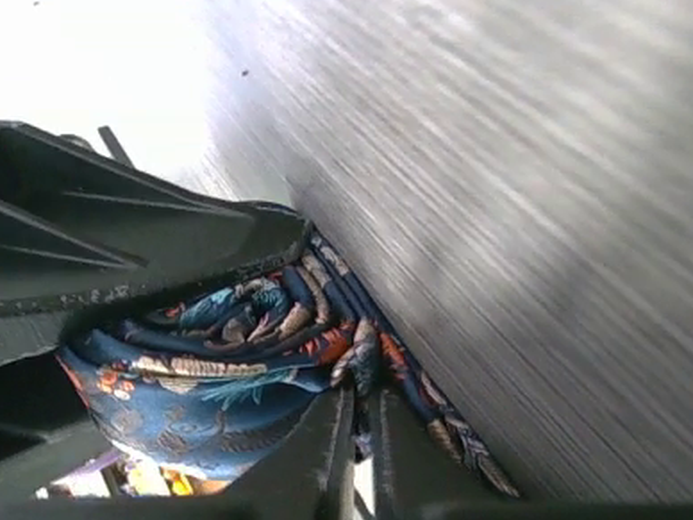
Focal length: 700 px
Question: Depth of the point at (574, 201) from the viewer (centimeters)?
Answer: 6.9 centimeters

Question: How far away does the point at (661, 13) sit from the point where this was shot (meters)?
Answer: 0.050 meters

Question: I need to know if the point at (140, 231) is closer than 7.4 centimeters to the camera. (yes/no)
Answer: no

